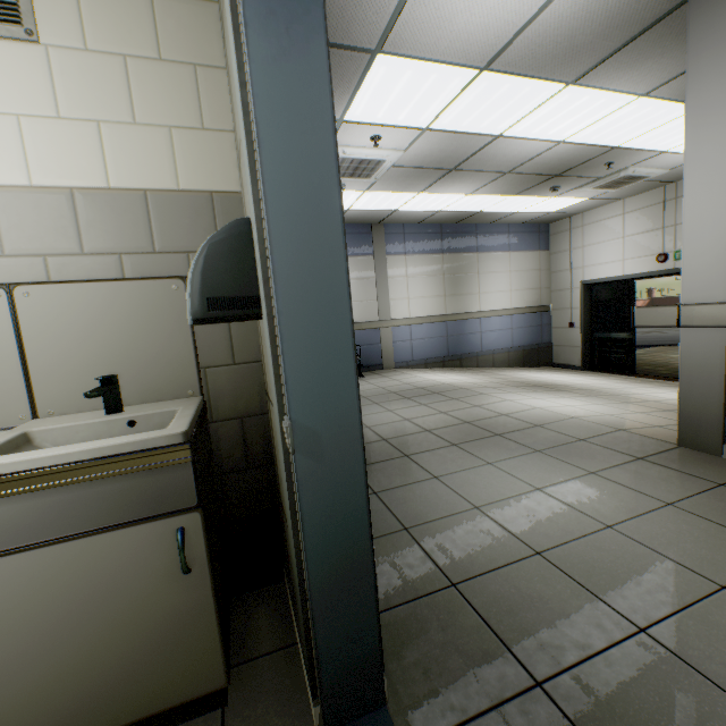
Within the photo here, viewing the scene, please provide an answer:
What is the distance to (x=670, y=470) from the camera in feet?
8.45

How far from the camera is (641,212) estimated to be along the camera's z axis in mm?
7605

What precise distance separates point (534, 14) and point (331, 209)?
2975mm

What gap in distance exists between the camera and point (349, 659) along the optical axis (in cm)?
110

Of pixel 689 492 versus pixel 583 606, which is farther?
pixel 689 492

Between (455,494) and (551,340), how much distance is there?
909 cm

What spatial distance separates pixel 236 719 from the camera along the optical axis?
1.18m

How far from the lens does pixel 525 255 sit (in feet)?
31.6

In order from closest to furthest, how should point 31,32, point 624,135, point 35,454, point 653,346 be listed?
point 35,454 → point 31,32 → point 624,135 → point 653,346

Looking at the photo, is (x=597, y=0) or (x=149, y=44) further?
(x=597, y=0)

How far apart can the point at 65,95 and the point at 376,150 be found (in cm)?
371

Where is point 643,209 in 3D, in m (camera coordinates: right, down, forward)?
(5.85, -3.20, 7.56)

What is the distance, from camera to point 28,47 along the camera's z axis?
1318 millimetres

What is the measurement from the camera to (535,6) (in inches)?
99.3

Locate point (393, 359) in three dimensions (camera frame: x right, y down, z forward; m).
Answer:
(0.71, -0.09, 8.57)

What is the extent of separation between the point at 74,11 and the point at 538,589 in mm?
2976

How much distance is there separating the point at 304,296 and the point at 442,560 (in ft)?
5.20

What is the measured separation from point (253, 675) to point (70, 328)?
58.4 inches

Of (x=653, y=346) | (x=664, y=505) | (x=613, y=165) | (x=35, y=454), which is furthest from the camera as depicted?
(x=653, y=346)

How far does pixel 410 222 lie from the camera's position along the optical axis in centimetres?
831

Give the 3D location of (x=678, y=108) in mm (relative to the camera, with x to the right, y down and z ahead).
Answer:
(3587, -2891, 4121)

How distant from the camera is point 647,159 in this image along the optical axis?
5633mm

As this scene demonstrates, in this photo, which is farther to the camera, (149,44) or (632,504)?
(632,504)
